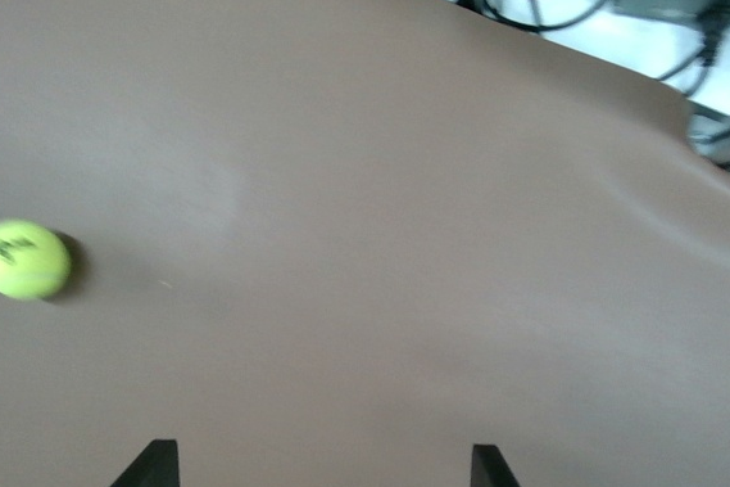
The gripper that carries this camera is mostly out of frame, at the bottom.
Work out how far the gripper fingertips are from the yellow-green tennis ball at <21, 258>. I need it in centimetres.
39.4 cm
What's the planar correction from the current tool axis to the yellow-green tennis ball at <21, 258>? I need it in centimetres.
left 28.1 cm and up 6.0 cm
